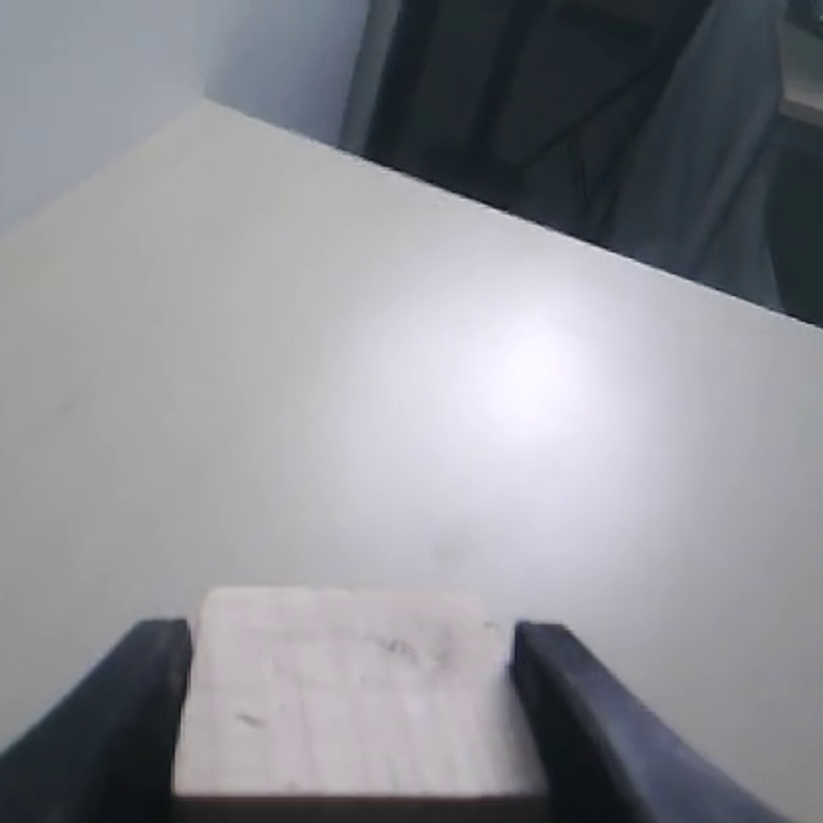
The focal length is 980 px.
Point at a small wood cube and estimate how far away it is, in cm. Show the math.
Location: (360, 790)
Opposite edges: (175, 771), (541, 771)
Apparent size = 541 - 175 = 366 px
Actual size ≈ 3.5 cm
Depth = focal length · actual size / apparent size = 980 · 3.5 / 366 = 9.4 cm
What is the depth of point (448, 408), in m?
0.690
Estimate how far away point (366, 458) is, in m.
0.632
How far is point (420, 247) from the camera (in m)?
0.860
